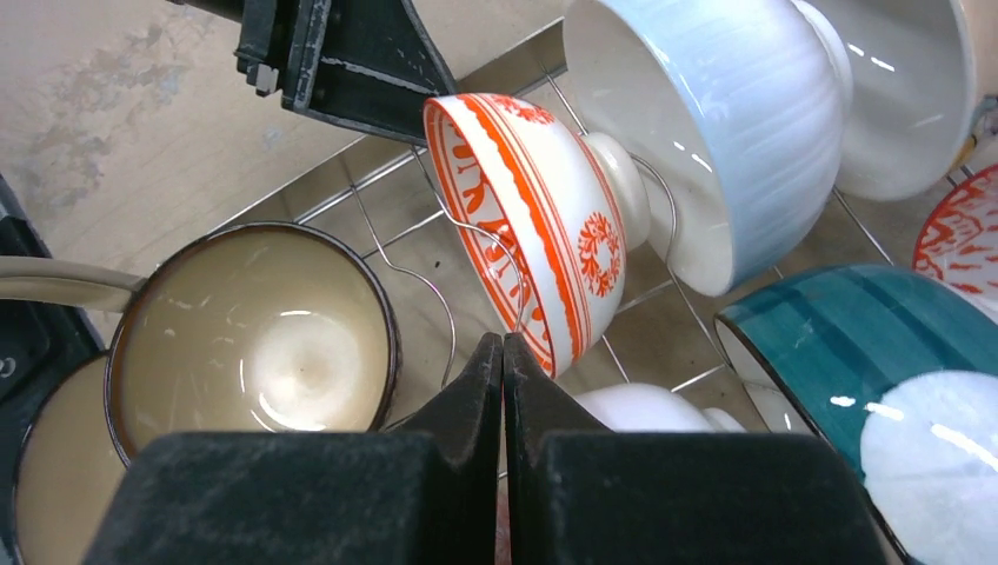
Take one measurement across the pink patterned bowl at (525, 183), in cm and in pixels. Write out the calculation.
Physical size ≈ 8.6 cm
Opposite edges: (496, 94), (606, 326)
Size in pixels = √((606 - 496)² + (326 - 94)²) = 257 px
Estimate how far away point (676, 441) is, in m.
0.035
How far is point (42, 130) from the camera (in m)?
0.401
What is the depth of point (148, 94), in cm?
38.2
